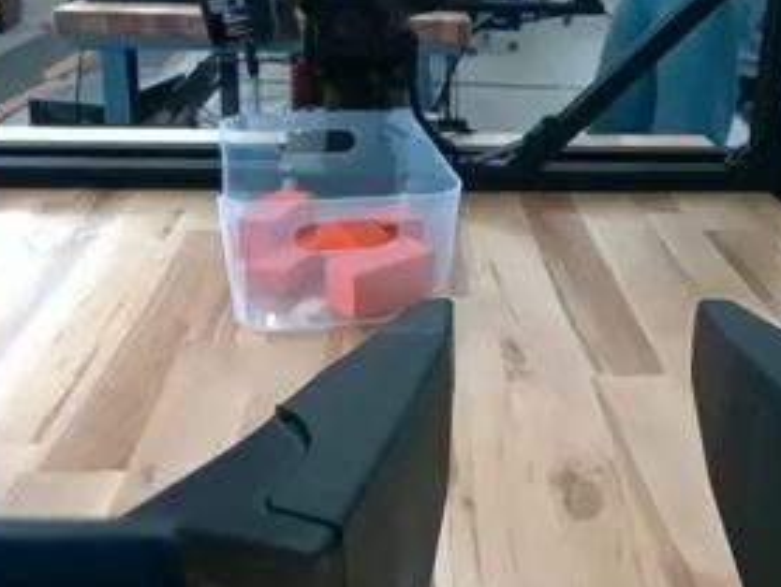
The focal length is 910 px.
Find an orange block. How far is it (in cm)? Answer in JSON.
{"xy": [377, 279], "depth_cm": 54.0}
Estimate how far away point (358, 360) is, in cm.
8.6
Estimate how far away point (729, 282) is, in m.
0.615
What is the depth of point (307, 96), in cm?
74.8
